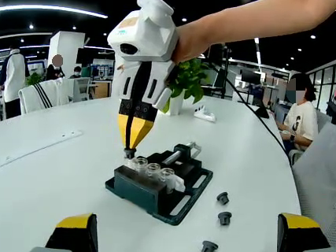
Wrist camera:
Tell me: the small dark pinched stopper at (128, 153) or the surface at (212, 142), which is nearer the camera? the small dark pinched stopper at (128, 153)
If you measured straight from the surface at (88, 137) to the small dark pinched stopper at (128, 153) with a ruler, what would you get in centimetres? 26.8 cm
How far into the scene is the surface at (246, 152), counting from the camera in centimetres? 42.9 cm
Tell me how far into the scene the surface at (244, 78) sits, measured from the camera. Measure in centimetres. 390.1 cm
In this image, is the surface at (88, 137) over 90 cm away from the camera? no
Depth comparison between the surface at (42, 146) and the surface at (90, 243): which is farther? the surface at (42, 146)
